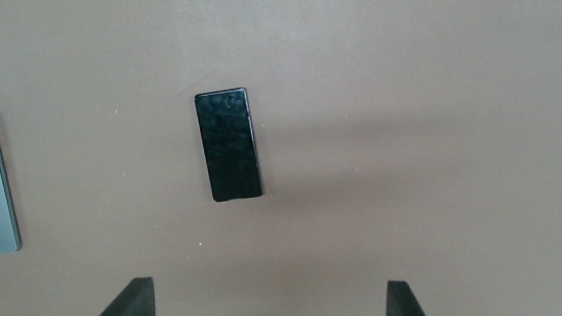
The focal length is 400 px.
<question>Which way is the phone near 221,109 from the fingertips, left or right, and how far?
1) right by 3.7 inches 2) left by 3.7 inches</question>
<answer>2</answer>
<question>How far to go forward till I'm level with the phone near 221,109?
1) 32.5 inches 2) 15.6 inches</question>
<answer>2</answer>
<question>In the gripper's own coordinates, how far up or down is the phone near 221,109 from its approach axis?
1) up by 2.6 inches 2) down by 2.6 inches</question>
<answer>1</answer>
